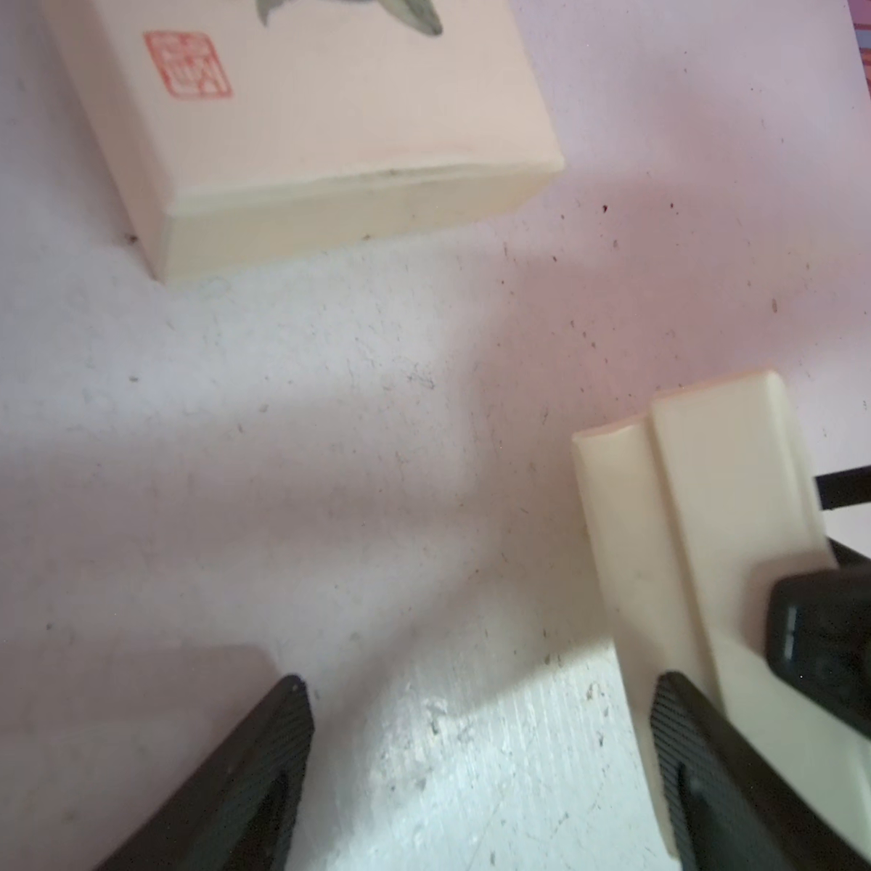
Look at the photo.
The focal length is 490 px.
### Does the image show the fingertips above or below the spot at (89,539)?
below

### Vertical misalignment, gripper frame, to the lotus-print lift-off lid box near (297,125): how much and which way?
9.3 centimeters up

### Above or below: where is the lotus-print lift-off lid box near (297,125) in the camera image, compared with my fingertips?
above

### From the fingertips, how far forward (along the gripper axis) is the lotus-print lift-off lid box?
2.7 centimeters

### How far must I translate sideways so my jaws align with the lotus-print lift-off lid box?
2.9 centimeters left

